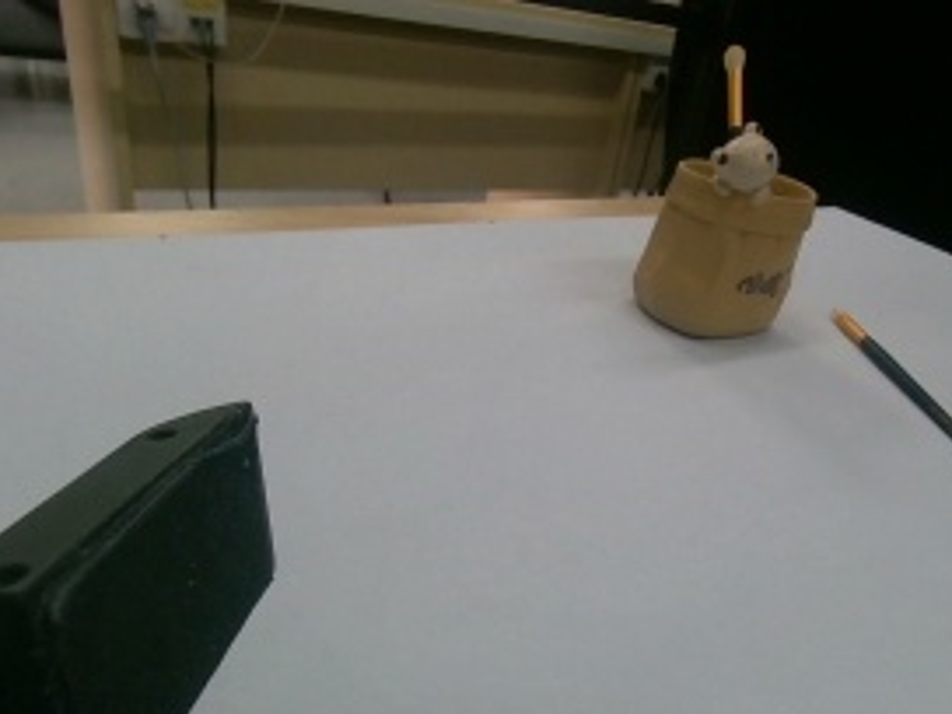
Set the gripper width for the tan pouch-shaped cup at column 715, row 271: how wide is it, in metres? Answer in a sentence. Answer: A grasp on the tan pouch-shaped cup at column 715, row 271 requires a jaw opening of about 0.076 metres.
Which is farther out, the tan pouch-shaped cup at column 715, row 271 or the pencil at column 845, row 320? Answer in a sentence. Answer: Of the tan pouch-shaped cup at column 715, row 271 and the pencil at column 845, row 320, the more remote from the camera is the pencil.
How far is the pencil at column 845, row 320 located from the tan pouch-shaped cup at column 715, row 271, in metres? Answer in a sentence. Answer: The pencil at column 845, row 320 and the tan pouch-shaped cup at column 715, row 271 sit about 0.115 metres from each other.
